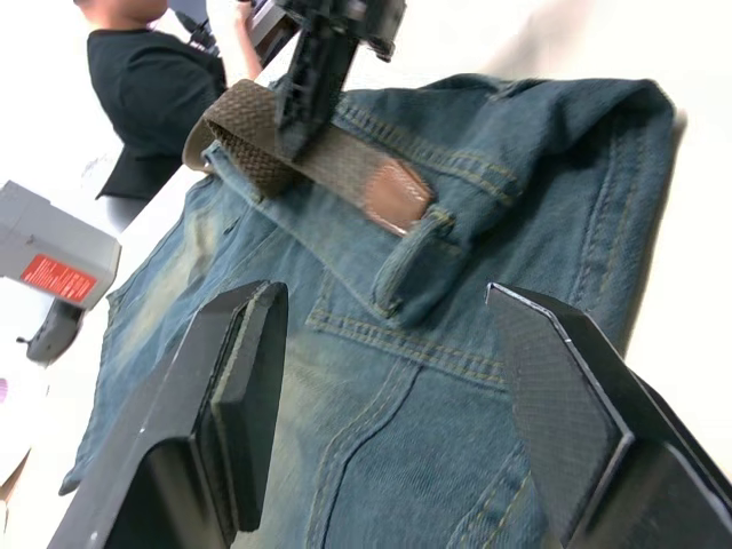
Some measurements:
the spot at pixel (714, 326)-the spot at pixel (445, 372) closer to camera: the spot at pixel (714, 326)
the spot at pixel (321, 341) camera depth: 9 inches
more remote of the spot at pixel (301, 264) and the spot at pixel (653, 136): the spot at pixel (301, 264)
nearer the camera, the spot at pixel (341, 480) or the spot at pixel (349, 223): the spot at pixel (341, 480)
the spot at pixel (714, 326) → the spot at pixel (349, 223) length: 7 inches
